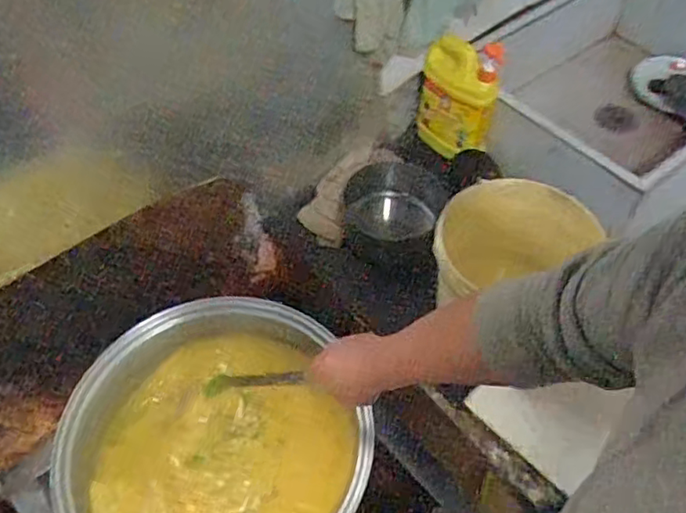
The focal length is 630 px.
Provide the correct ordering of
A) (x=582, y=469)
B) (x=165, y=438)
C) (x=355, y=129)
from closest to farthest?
(x=582, y=469) → (x=165, y=438) → (x=355, y=129)

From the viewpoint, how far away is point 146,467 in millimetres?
983

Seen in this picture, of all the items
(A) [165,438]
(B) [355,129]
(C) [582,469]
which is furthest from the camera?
(B) [355,129]

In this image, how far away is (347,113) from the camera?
3.990 feet

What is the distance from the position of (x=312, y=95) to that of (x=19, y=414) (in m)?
0.77

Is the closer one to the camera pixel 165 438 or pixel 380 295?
pixel 165 438

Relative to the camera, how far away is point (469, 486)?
97.6cm

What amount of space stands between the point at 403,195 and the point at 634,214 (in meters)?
0.42

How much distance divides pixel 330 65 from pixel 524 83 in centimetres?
57.5

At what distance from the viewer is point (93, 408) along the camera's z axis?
1.02 meters

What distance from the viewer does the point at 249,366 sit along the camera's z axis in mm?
1079

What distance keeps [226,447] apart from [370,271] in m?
0.49

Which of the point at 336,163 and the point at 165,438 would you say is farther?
the point at 336,163

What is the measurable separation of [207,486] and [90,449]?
0.20 meters

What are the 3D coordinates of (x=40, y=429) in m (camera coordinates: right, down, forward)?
(-0.550, 0.315, 1.141)

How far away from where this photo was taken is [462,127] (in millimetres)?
1239

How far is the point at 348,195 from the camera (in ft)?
4.09

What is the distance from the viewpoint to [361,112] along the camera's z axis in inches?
48.15

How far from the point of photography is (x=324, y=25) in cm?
102.5

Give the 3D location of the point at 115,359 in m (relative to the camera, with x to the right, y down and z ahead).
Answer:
(-0.364, 0.165, 1.004)

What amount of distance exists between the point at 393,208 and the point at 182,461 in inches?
24.00

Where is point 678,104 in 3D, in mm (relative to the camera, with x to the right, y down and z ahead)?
(802, -364, 1501)

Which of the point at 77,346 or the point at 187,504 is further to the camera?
the point at 77,346
